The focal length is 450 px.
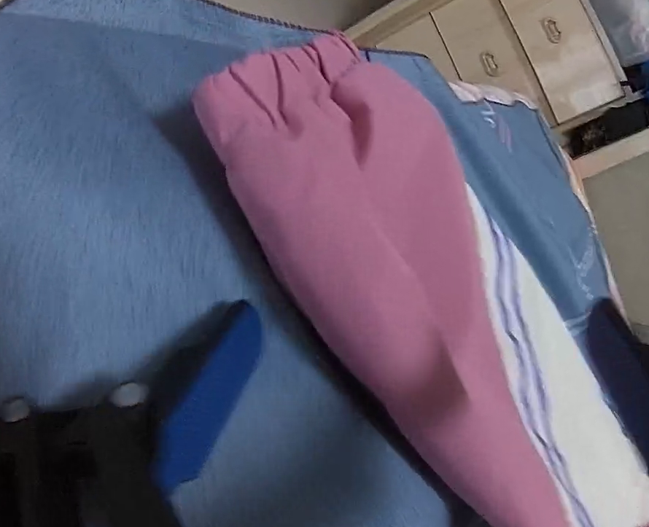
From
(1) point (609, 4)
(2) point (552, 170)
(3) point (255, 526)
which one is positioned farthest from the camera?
(1) point (609, 4)

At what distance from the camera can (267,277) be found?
146 millimetres

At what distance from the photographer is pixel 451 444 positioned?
13.7cm

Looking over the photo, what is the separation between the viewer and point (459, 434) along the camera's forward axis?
0.446 feet

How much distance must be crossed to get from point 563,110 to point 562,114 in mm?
11

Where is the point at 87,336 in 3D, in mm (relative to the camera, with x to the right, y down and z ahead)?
(-58, 20, 98)

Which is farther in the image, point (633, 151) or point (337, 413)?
point (633, 151)

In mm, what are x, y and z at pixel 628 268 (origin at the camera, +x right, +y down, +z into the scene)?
(742, 41, 929)

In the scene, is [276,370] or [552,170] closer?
[276,370]

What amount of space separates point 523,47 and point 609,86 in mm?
246

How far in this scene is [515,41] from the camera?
0.956 meters

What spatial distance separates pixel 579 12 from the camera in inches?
32.96

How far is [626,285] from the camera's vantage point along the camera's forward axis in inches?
37.22

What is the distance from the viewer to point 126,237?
11.4 cm

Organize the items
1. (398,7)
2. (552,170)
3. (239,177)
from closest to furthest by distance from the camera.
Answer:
1. (239,177)
2. (552,170)
3. (398,7)

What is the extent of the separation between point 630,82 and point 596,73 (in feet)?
0.300

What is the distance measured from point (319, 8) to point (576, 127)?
864 millimetres

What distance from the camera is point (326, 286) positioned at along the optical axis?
0.131 meters

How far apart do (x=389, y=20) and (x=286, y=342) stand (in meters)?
1.162

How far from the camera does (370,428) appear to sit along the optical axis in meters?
0.150

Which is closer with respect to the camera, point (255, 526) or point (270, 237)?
point (255, 526)

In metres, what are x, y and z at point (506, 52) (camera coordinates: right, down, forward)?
(0.452, -0.532, 0.980)
